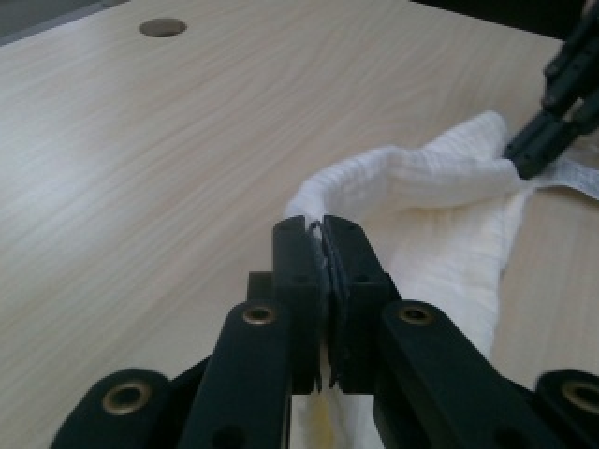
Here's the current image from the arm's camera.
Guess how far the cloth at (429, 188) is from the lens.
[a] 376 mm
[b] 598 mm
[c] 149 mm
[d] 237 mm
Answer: d
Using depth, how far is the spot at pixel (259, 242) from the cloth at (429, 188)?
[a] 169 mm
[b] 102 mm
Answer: b
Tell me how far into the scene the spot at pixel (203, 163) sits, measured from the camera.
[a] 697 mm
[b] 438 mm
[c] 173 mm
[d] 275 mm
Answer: d
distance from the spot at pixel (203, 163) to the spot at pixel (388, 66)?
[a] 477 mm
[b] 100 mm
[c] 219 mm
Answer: c
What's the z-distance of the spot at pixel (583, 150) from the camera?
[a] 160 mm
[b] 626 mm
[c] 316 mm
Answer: c
